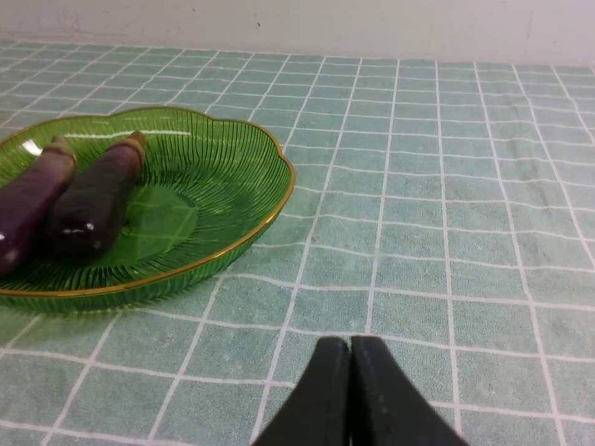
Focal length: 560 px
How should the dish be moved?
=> Keep it level and lift it slowly so that nothing rolls out.
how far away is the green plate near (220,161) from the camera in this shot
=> approximately 483 millimetres
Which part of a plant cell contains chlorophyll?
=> The chloroplasts
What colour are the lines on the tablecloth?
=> The lines on the tablecloth are white.
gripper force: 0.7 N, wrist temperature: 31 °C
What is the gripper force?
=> 0.7 N
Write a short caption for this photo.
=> Two dark purple eggplants rest in a dish on a checked tablecloth.
